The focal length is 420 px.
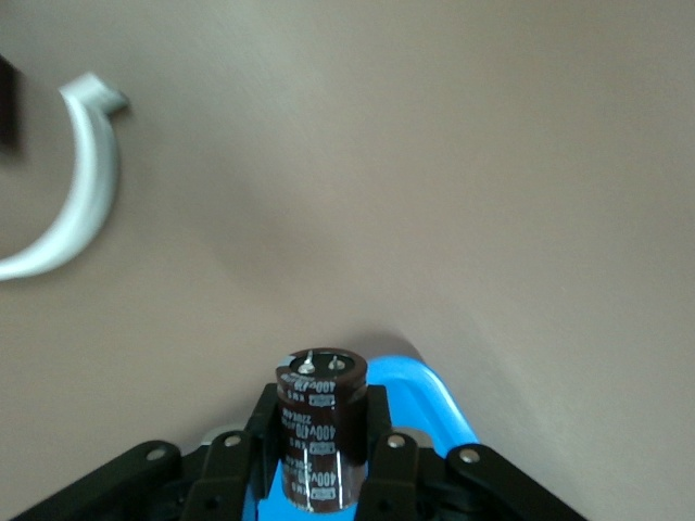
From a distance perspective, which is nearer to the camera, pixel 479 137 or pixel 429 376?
pixel 429 376

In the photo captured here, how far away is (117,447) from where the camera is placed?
30.7 centimetres

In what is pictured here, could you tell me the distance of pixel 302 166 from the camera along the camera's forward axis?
292mm

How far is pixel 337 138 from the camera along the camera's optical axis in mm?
290

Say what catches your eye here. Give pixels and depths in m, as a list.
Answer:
- electrolytic capacitor (316,423): 0.128 m

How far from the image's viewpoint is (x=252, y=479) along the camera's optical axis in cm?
10.9

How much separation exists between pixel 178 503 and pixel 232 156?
0.766 feet

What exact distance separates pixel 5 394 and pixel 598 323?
16.99 inches

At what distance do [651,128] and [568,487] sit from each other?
0.261 meters

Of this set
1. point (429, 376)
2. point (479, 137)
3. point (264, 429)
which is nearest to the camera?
point (264, 429)

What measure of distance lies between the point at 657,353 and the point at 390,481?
0.290 metres

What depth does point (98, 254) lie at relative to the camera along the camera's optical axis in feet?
0.977

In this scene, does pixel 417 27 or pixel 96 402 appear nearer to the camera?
pixel 417 27

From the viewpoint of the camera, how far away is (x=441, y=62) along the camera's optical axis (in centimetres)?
28.6

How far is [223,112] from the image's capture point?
0.290 m

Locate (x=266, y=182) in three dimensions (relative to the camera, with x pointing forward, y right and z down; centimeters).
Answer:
(29.3, -5.9, -5.7)

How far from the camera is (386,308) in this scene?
0.297 metres

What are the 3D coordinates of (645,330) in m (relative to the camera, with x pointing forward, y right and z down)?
(0.295, 0.209, 0.046)
